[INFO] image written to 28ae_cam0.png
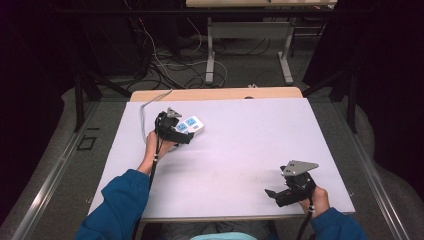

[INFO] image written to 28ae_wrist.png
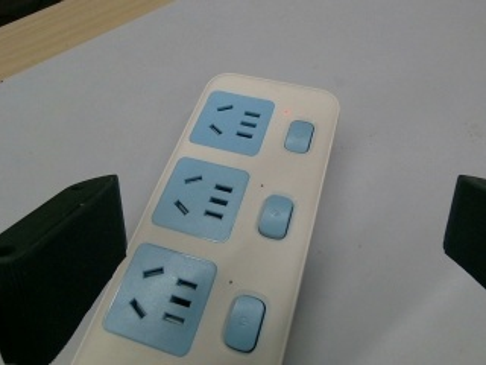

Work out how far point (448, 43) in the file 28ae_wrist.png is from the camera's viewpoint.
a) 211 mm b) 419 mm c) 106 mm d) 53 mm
a)
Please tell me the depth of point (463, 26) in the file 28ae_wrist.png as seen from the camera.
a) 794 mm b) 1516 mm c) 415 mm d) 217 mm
d)
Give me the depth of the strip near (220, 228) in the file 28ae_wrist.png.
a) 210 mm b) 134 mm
b)
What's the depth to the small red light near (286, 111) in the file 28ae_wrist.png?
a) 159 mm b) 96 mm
a)
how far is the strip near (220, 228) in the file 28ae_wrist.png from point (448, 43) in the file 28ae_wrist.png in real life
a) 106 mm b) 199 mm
b)
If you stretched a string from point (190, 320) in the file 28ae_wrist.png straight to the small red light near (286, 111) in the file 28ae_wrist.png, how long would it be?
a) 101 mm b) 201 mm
a)
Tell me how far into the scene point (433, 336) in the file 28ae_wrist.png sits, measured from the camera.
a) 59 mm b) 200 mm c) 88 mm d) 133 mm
d)
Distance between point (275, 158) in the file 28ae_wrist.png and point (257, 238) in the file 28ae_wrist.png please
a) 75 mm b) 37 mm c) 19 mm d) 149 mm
b)
